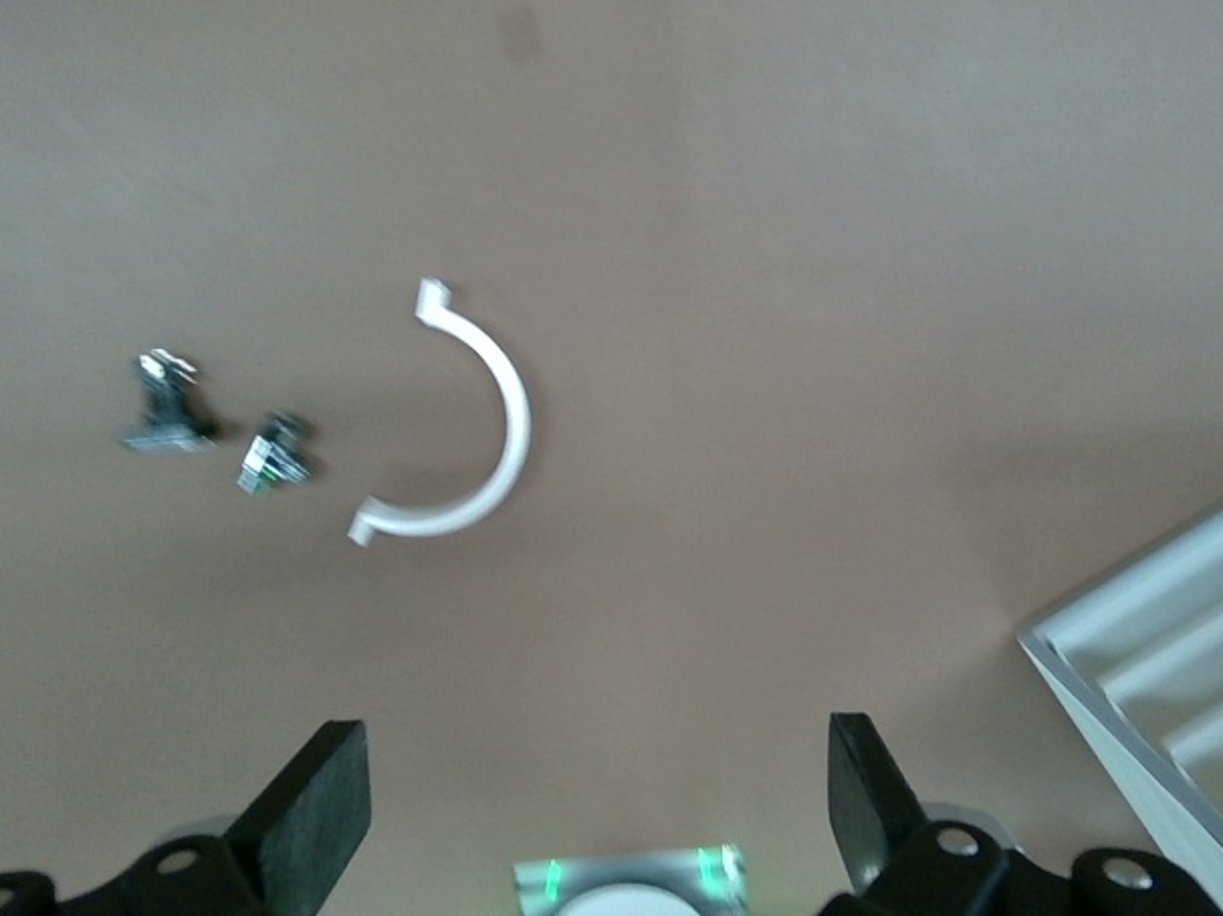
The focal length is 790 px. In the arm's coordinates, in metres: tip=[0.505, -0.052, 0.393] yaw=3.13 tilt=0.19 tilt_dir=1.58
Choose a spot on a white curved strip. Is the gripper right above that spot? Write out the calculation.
White curved strip: pixel (378, 517)
Going straight down, the gripper lands at: (633, 372)
Gap right in the picture ≈ -0.188 m
Gap up in the picture ≈ -0.100 m
Picture right, in the arm's axes = (cos(yaw), sin(yaw)) = (cos(3.13), sin(3.13)) = (-1.000, 0.012)
Picture up, in the arm's axes = (-sin(yaw), cos(yaw)) = (-0.012, -1.000)
Move = gap right × picture right + gap up × picture up = -0.188 × (-1.000, 0.012) + (-0.100) × (-0.012, -1.000) = (0.189, 0.098) m
New position = tip + move = (0.505, -0.052) + (0.189, 0.098) = (0.694, 0.046) m
Distance to move = √(0.189² + 0.098²) = 0.213 m
Lined up (within 0.02 m)? 0.213 ≥ 0.02, so no
